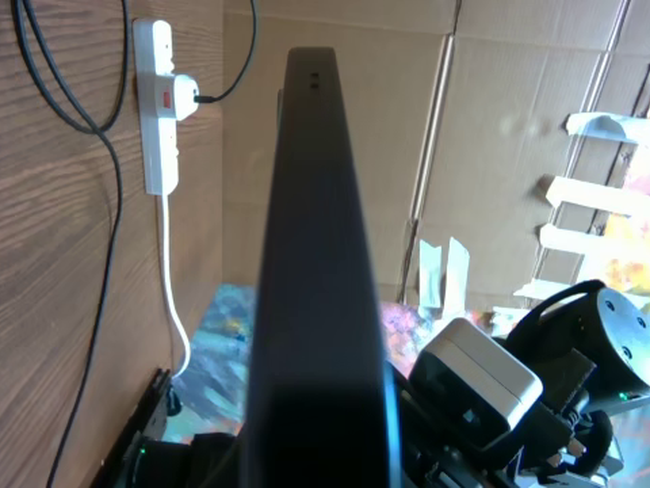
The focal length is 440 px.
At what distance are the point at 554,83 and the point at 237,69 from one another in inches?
24.52

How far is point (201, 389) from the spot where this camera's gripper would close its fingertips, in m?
1.205

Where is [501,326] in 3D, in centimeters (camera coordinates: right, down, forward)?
(43.6, 20.2, 108.8)

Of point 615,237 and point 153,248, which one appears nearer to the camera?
point 153,248

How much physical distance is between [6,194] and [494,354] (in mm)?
342

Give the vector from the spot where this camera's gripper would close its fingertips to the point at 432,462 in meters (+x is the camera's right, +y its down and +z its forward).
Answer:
(0.052, 0.067, 0.106)

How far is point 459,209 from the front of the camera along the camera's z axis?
970mm

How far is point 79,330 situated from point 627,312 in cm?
46.0

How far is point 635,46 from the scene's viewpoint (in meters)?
0.824

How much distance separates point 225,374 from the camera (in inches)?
46.52

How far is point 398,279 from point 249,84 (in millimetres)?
547

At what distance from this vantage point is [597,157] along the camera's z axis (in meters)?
0.911

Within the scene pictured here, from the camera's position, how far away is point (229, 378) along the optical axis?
46.67 inches

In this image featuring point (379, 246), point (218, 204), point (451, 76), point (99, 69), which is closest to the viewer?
point (99, 69)

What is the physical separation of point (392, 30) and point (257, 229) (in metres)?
0.501

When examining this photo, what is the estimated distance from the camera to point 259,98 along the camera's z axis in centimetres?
89.8

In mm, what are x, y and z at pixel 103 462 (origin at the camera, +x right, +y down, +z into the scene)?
(-263, 259, 513)

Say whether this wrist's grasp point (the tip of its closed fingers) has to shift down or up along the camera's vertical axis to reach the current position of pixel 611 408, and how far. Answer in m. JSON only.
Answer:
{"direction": "down", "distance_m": 0.053}

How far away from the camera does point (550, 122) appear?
0.886m

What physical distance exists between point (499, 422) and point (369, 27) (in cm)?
82.5

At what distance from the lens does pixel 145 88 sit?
50.7 cm

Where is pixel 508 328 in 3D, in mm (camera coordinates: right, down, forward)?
(452, 209, 1087)

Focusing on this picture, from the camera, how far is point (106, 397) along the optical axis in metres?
0.507

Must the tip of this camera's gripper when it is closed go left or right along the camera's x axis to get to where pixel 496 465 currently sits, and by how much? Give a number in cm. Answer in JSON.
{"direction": "right", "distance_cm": 7.7}

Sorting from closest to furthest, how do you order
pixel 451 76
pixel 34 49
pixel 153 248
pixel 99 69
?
pixel 34 49 → pixel 99 69 → pixel 153 248 → pixel 451 76

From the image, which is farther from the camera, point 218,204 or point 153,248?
point 218,204
